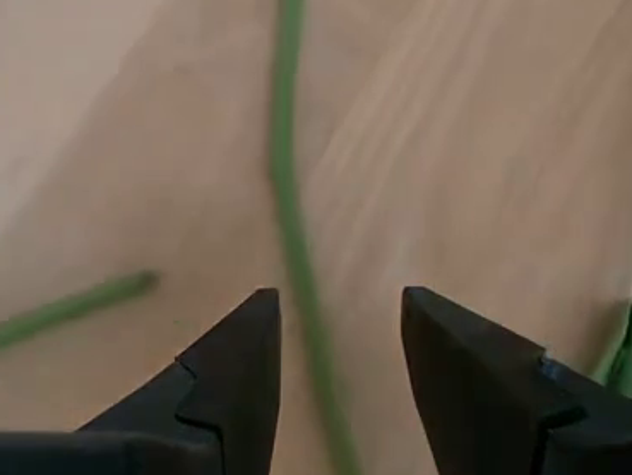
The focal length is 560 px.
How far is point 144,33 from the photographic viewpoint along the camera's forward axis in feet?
0.387

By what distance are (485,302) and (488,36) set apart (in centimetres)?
6.6

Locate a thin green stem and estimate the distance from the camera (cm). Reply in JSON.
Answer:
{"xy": [286, 201], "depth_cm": 12.4}

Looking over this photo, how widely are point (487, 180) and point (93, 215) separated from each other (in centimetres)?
9.2

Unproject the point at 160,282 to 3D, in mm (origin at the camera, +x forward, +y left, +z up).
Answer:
(117, 33, -9)

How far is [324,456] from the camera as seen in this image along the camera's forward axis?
125 millimetres

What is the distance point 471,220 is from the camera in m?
0.136

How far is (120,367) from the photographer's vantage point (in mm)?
115

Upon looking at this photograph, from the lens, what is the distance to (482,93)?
0.138m

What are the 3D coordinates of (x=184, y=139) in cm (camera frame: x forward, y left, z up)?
(12.0, 2.9, 2.1)

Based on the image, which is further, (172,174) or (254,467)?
(172,174)

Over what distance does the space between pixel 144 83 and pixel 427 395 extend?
3.34 inches

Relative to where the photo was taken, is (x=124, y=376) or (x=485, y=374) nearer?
(x=485, y=374)

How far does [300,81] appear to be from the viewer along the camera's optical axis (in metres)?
0.126

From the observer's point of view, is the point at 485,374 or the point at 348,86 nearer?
the point at 485,374

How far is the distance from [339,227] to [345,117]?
26mm

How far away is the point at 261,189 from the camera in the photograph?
12.3 cm

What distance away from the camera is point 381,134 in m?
0.131
